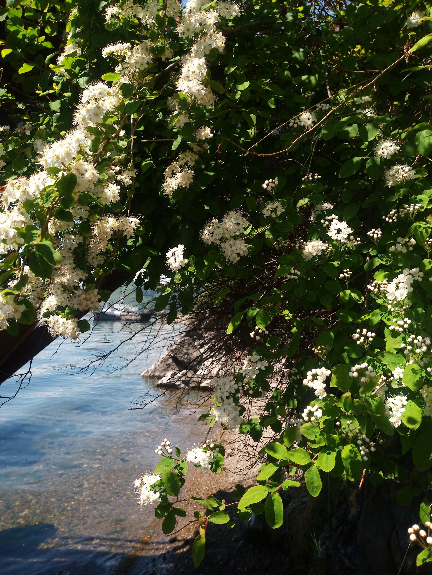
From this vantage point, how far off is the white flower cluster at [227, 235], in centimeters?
62.3 centimeters
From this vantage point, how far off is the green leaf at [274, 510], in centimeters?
51.8 centimeters
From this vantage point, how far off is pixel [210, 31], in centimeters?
61.8 centimeters
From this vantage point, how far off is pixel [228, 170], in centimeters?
68.4 centimeters
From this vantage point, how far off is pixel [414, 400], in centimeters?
51.4 centimeters
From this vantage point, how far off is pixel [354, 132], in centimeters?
61.0 centimeters
